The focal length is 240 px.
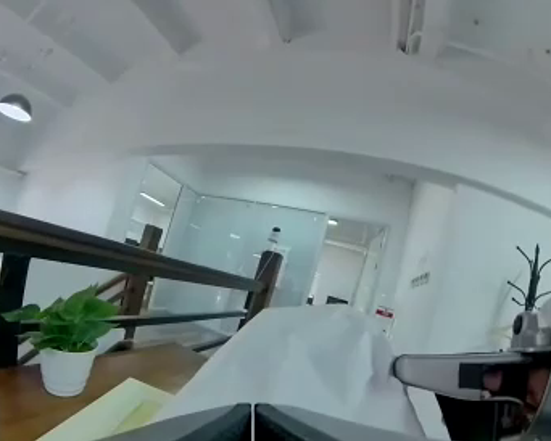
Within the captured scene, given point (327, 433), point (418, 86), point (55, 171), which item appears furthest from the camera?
point (55, 171)

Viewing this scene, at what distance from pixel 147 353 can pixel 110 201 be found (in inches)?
117.00

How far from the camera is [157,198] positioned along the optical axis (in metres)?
4.120

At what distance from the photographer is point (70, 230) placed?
0.433m

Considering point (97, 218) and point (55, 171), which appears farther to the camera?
point (55, 171)

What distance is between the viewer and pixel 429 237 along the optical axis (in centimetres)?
223.7

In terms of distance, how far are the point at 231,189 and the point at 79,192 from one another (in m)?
2.452

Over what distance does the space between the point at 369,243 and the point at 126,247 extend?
4.123 meters

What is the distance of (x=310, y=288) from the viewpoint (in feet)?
11.945

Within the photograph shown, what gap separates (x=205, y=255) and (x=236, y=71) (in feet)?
9.487

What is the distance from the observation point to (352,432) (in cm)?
6.2

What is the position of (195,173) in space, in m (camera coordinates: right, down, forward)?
(-1.433, -0.911, 4.445)

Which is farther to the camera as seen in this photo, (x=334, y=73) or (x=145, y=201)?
(x=145, y=201)

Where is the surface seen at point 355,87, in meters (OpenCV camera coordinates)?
(0.734, -1.253, 2.233)

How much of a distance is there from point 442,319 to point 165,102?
3.565 meters

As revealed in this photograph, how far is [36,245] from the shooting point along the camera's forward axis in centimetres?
36.0

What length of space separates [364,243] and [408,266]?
4.994 ft

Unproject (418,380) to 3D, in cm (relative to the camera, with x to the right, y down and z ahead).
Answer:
(11.7, 11.7, 15.1)

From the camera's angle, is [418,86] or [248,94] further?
[248,94]

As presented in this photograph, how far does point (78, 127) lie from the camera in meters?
3.428

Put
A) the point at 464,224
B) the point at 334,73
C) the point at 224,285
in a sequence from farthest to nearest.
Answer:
the point at 334,73 → the point at 464,224 → the point at 224,285

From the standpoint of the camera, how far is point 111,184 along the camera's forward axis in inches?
114.78

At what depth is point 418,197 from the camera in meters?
3.266
